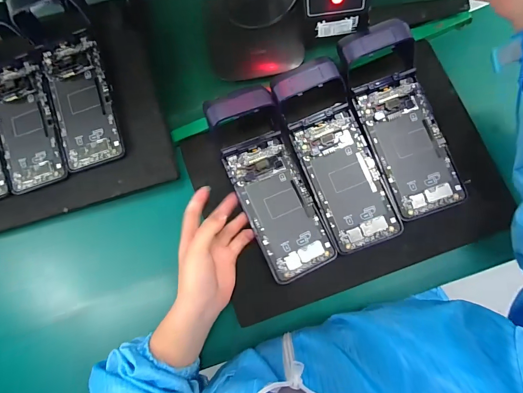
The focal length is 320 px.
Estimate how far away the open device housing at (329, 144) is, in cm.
36.5
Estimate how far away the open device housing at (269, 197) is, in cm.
35.8
